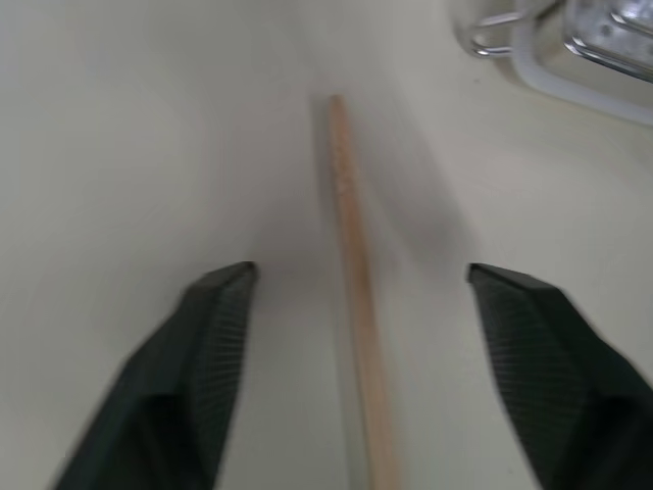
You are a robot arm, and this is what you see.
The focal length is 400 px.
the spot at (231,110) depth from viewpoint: 4.1 inches.
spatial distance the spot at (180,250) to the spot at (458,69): 3.8 inches.
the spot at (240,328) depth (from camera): 3.5 inches.
